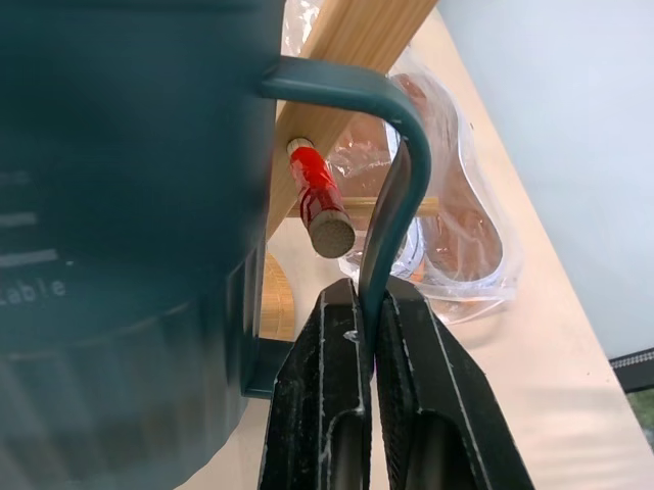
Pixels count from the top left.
Compared to the red-tipped peg seen at (319,199), how much farther from the lens is the spot at (291,113)? Tell me briefly.
By about 24 mm.
Next: the spot at (476,213) or the spot at (301,383), which is closer to the camera? Tell me briefly.
The spot at (301,383).
Estimate how far from the lens the spot at (360,303) is. Tell me briefly.
Somewhere near 82 mm.
Tell me by how much the spot at (548,397) is farther from the camera than the spot at (217,430). Tell me briefly.
Around 250 mm deeper.
How far is the spot at (491,268) from me, looking through this camera? Tell me briefly.
Looks like 303 mm.
